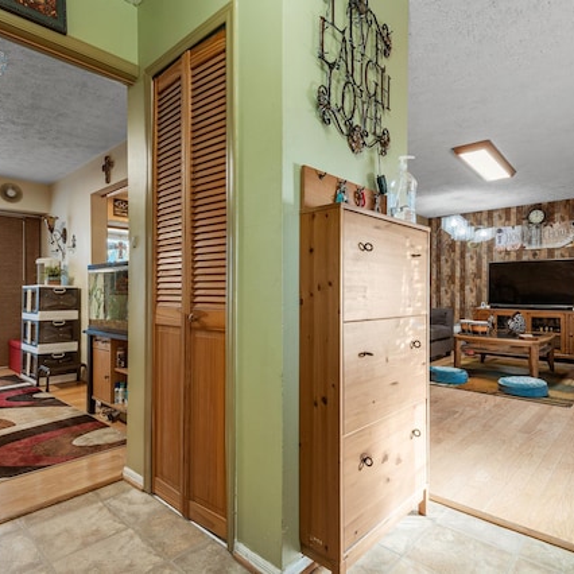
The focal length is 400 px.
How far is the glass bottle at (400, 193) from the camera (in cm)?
193.1
